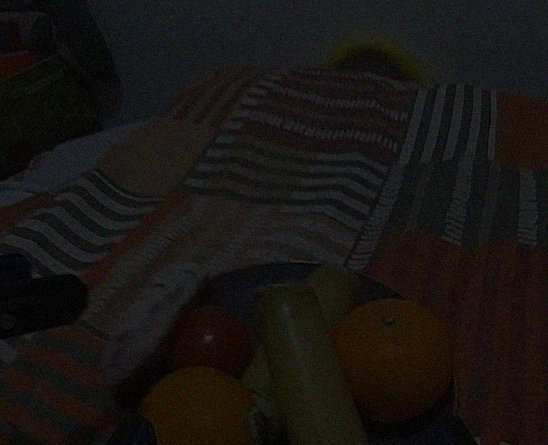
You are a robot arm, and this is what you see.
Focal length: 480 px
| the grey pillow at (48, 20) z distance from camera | 138 cm |
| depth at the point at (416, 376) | 21 cm |
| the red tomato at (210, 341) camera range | 25 cm |
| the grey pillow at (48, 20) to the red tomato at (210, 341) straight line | 154 cm |
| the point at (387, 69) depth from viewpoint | 126 cm |
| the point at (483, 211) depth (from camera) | 39 cm |
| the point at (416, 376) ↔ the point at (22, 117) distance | 151 cm |
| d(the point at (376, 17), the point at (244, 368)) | 120 cm |
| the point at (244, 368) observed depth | 25 cm |
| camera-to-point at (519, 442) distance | 21 cm |
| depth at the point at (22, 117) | 137 cm |
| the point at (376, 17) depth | 121 cm |
